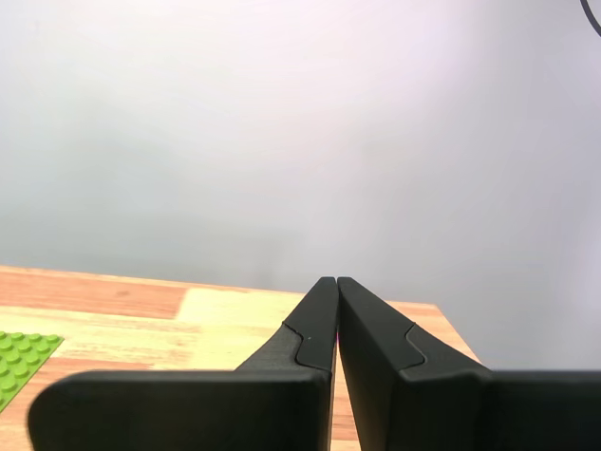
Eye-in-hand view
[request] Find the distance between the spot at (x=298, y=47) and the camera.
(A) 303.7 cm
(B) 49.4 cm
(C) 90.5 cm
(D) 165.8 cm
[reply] (C) 90.5 cm
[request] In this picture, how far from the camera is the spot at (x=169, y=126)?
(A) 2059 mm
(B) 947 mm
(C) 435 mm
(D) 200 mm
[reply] (B) 947 mm
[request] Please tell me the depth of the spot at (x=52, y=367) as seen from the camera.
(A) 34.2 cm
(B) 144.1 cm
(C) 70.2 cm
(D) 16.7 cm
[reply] (A) 34.2 cm
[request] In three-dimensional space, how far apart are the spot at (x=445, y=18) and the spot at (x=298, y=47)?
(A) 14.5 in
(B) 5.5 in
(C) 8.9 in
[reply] (A) 14.5 in
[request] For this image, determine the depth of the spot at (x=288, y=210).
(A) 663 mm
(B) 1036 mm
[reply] (B) 1036 mm
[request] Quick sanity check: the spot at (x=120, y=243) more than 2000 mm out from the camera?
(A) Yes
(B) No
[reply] (B) No
